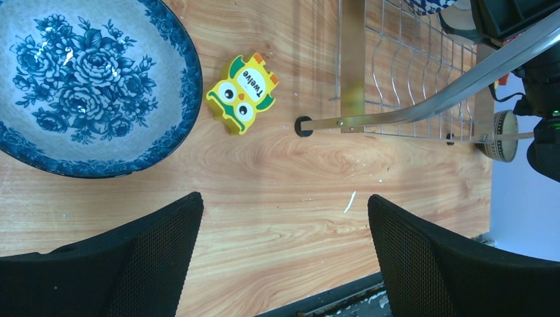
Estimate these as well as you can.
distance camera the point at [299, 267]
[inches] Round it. 13 in, roughly.
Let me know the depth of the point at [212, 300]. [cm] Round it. Approximately 26 cm.
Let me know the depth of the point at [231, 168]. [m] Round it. Depth: 0.27 m.
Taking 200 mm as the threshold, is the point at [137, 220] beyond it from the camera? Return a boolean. False
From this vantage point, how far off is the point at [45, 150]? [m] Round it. The point at [45, 150] sits about 0.16 m away.
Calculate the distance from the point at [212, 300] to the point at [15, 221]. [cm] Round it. roughly 16 cm
